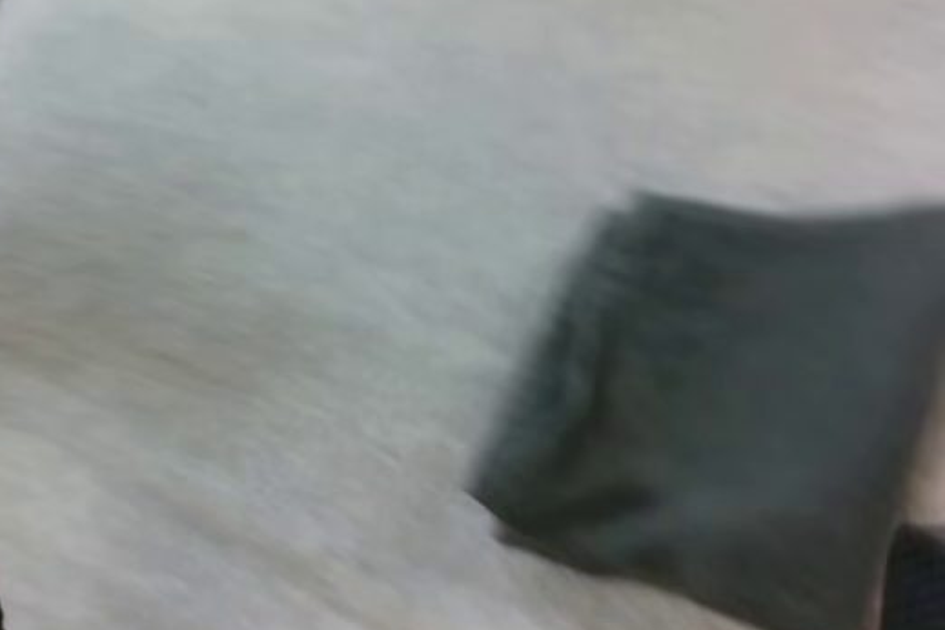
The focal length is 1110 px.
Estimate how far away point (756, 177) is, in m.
0.470
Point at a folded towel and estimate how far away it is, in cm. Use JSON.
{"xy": [736, 459], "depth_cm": 40.1}
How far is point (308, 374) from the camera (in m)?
0.522
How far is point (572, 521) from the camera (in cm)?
43.6
